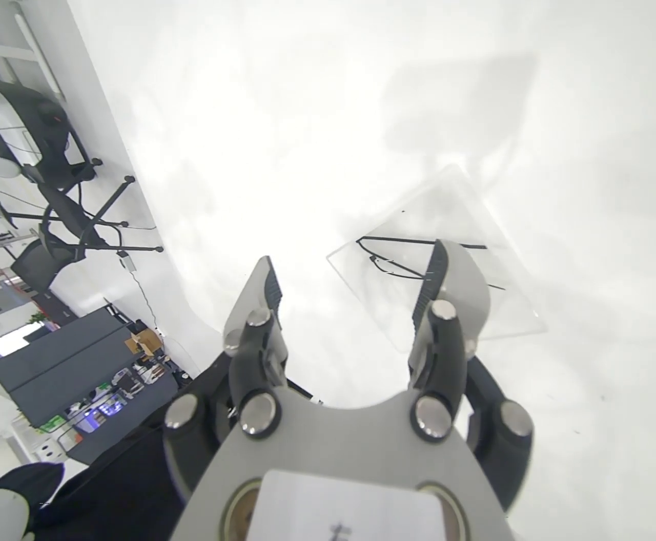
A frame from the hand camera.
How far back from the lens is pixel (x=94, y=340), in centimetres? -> ~396.4 cm
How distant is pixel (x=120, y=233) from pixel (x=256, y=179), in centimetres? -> ~323.9 cm
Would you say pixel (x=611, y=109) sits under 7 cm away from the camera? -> no
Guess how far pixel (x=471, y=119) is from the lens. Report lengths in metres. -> ~0.120 m
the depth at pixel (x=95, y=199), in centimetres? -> ~222.9 cm
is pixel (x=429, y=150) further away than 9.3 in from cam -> no
